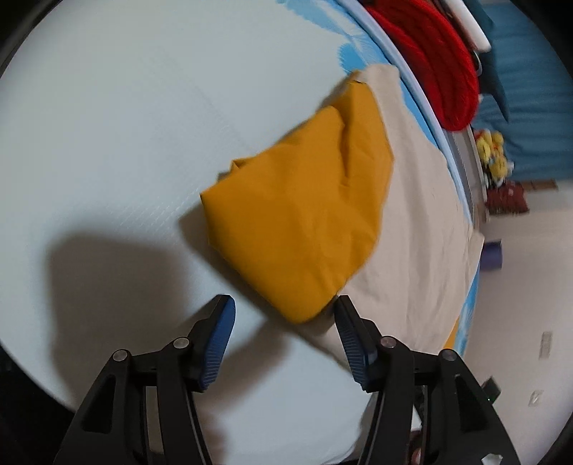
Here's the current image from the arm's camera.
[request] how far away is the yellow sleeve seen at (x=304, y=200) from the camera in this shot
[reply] 11cm
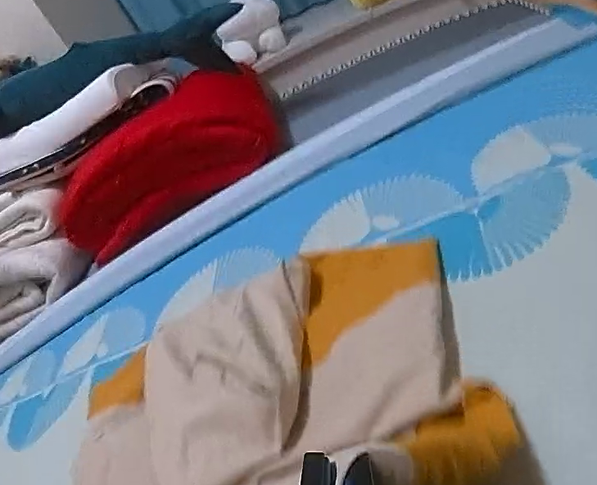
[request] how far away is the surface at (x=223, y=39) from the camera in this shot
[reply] 155cm
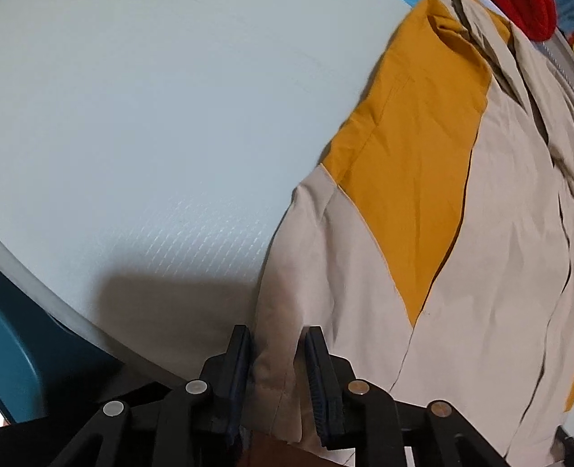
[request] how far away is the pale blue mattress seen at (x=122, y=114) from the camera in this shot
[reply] 13cm
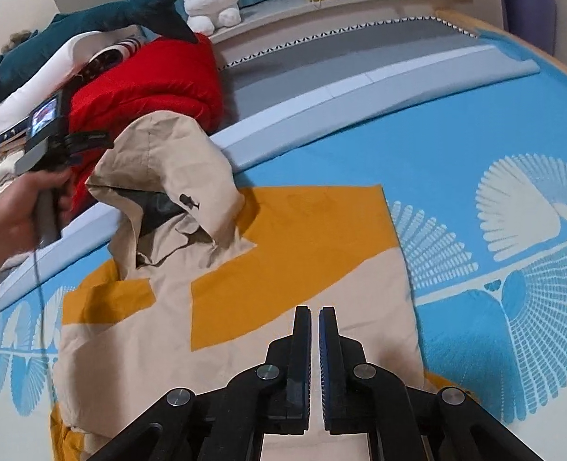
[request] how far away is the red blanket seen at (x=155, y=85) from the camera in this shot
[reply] 48cm
